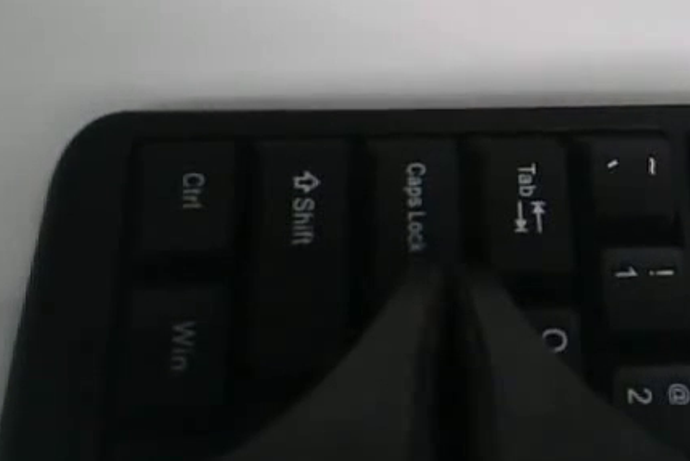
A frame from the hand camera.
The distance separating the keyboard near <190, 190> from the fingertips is 2.0 in.
